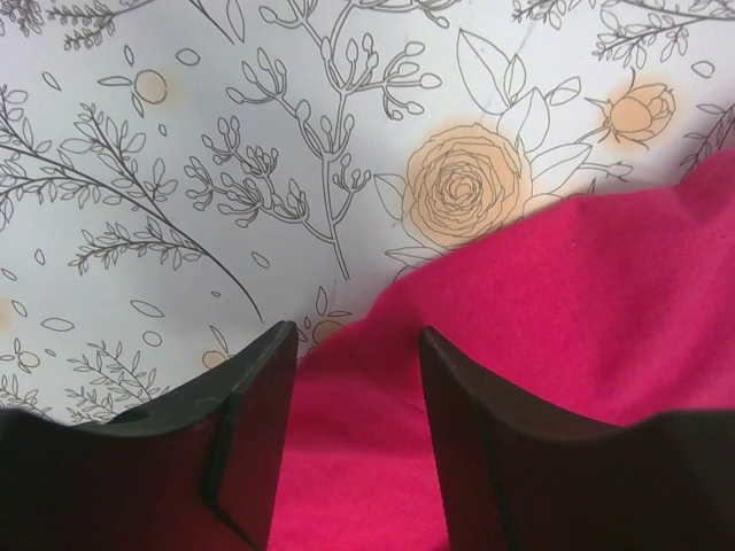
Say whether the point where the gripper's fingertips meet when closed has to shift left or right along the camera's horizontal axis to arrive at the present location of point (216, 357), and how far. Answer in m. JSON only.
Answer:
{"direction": "left", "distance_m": 0.049}

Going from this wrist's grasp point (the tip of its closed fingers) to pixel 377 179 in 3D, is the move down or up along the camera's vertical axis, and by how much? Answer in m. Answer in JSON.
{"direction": "up", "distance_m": 0.049}

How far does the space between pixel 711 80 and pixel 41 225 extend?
8.15 inches

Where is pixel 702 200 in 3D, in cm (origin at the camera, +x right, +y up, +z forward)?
(9.8, 2.3, 12.7)

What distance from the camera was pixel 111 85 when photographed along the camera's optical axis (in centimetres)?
12.6

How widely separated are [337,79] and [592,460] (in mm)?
116

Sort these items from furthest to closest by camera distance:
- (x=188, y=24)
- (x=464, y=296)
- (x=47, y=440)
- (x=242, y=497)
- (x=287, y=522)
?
(x=287, y=522) → (x=464, y=296) → (x=188, y=24) → (x=242, y=497) → (x=47, y=440)

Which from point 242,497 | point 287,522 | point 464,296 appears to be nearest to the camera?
point 242,497

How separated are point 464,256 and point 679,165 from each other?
0.236ft

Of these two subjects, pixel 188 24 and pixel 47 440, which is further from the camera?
pixel 188 24

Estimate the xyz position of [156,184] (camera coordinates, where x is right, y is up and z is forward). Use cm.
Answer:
(-6.1, 2.9, 13.6)

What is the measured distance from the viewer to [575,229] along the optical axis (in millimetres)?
140

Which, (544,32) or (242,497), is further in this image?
(544,32)

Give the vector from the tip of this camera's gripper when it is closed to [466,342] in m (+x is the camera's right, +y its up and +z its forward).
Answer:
(0.038, -0.003, 0.004)

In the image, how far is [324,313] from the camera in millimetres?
153

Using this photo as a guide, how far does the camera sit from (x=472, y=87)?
0.424ft

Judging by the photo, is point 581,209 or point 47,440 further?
point 581,209

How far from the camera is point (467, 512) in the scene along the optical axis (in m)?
0.081

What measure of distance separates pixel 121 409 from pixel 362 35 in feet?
0.496

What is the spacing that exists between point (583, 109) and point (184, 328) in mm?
145

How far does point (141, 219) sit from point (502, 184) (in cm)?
11.3

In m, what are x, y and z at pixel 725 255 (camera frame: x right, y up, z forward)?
(0.107, 0.007, 0.130)

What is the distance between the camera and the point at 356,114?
0.430ft

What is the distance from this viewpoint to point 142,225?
5.54 inches

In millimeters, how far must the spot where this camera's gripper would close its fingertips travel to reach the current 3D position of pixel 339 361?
11

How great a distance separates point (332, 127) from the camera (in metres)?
0.132

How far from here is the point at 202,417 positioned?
7.1cm
